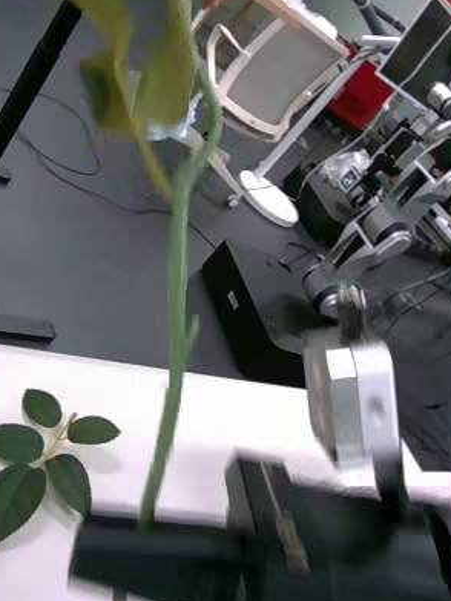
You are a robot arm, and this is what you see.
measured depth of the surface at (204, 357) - 220 cm
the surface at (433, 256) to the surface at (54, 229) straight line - 309 cm
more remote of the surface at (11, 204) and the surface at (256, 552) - The surface at (11, 204)
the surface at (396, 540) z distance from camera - 22 cm
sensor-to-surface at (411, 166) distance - 228 cm
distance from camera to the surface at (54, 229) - 214 cm
